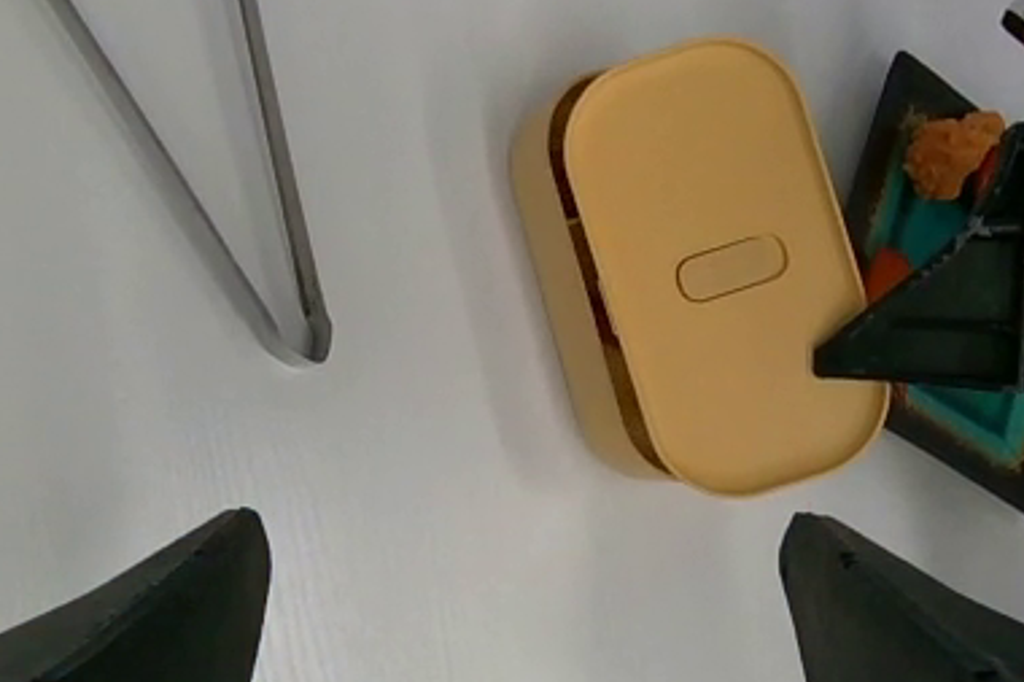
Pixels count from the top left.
Compute the real length of the lid. (in metres) Digits only. Answer: 0.187
camera to the lid distance pls
(in metres) Digits only. Answer: 0.444
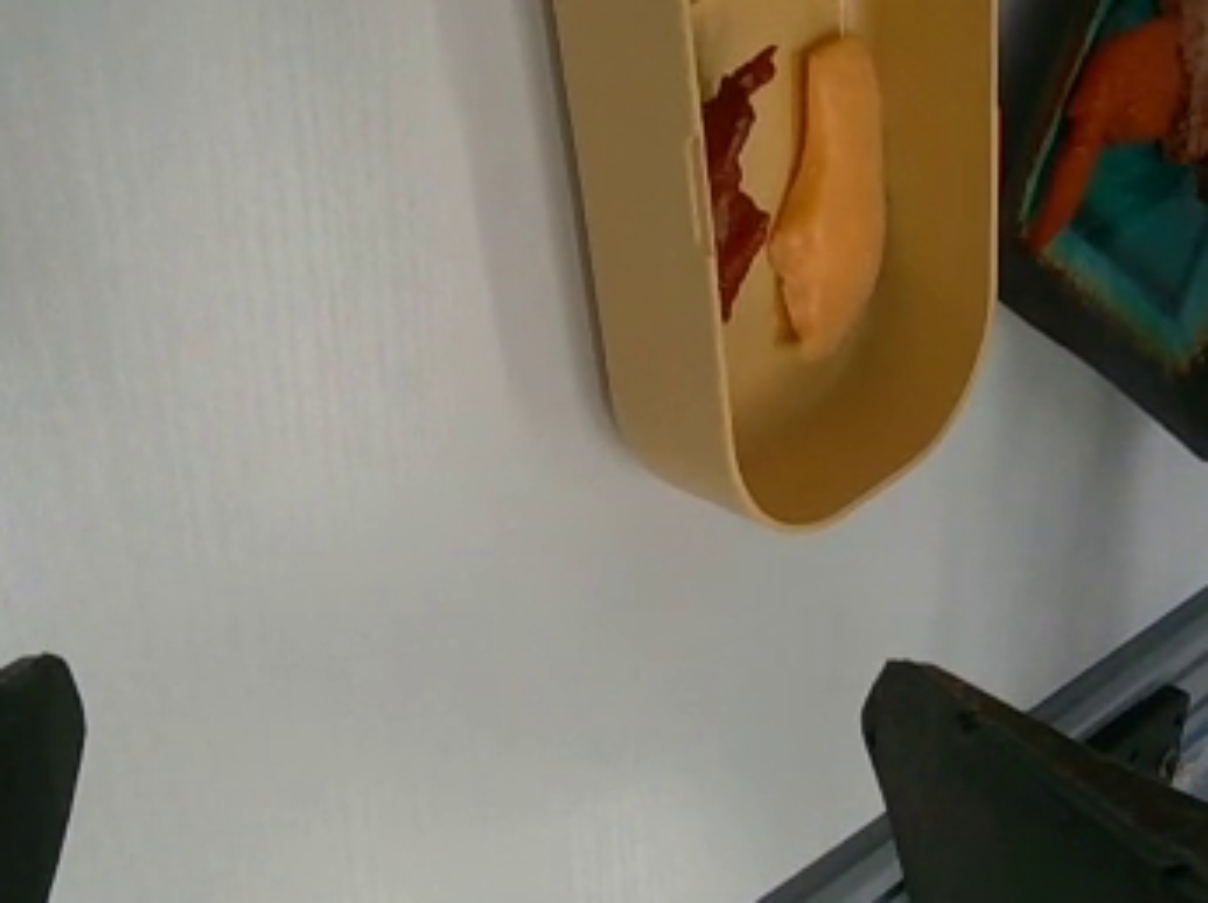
Compute the real length of the food at (x=824, y=253). (in metres) Digits only. Answer: 0.077
camera to the food at (x=824, y=253) distance pls
(in metres) Digits only. Answer: 0.342
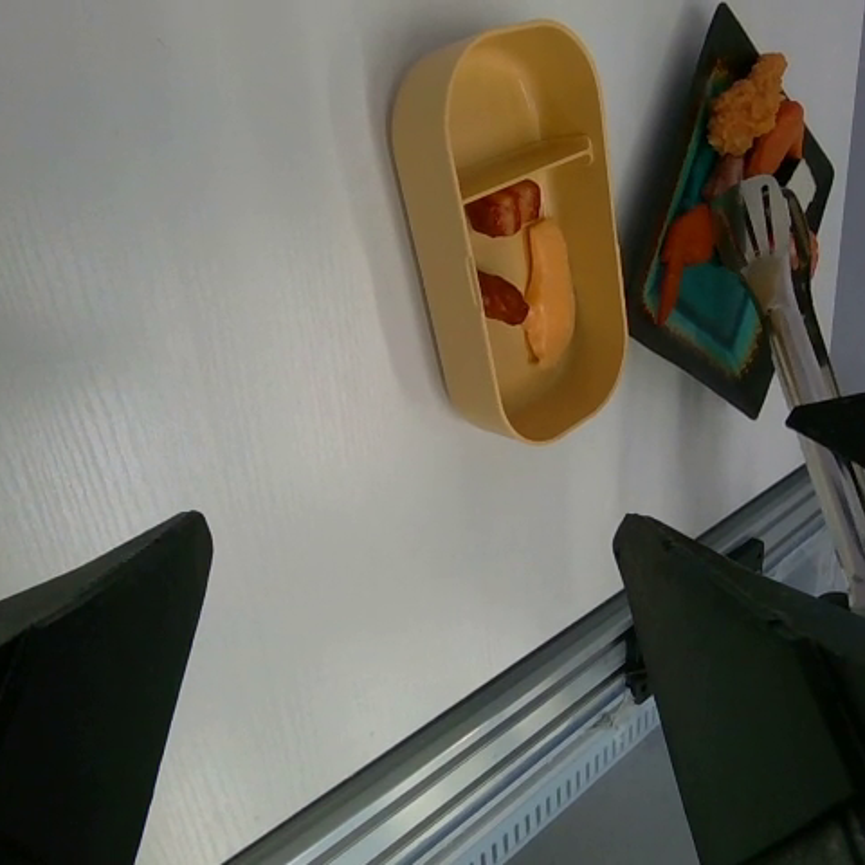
Compute the real length of the tray at (x=498, y=109). (in metres) Digits only. Answer: 0.191
camera to the tray at (x=498, y=109) distance pls
(in metres) Digits only. Answer: 0.338
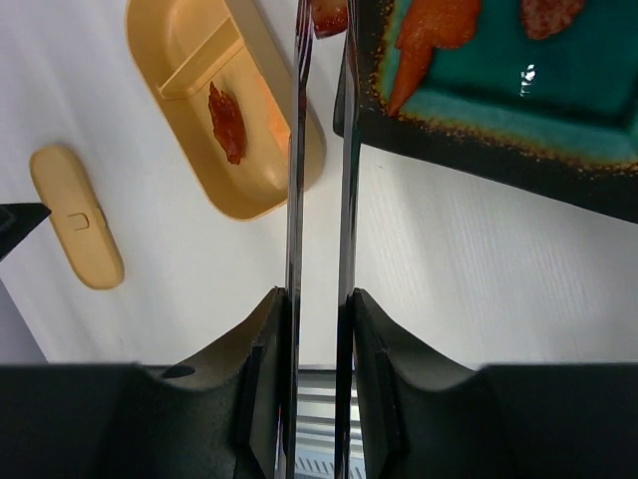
camera to the tray at (x=186, y=44) distance pls
(in metres) Digits only. Answer: 0.318
